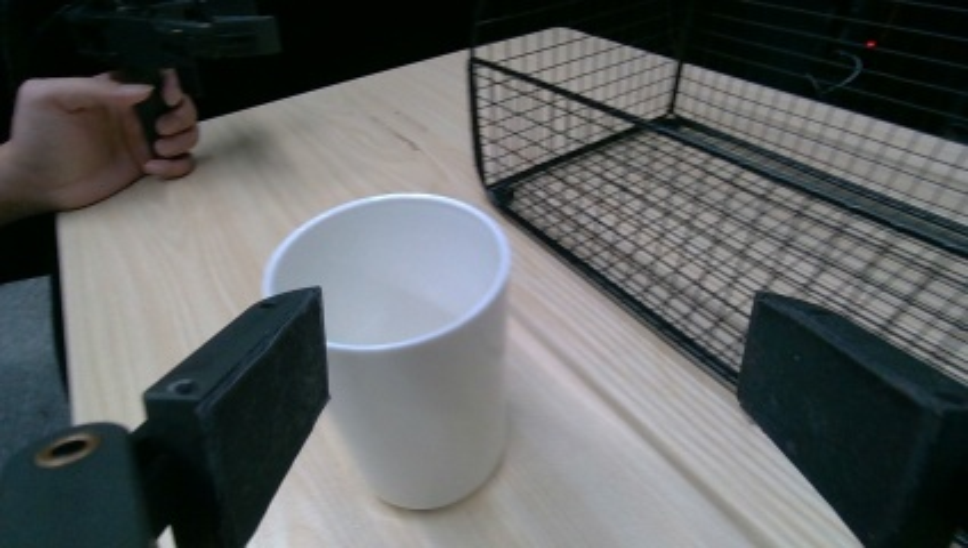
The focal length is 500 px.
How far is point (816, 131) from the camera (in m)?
0.414
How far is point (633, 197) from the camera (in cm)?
34.9
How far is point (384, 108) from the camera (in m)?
0.496
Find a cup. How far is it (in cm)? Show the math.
Location: (405, 254)
Edge pixels: (349, 203), (496, 467)
Span in pixels = √((496 − 349)² + (467 − 203)²) = 302 px
Physical span ≈ 11.5 cm
Depth = focal length × physical span ÷ span in pixels = 500 × 11.5 ÷ 302 = 19.0 cm
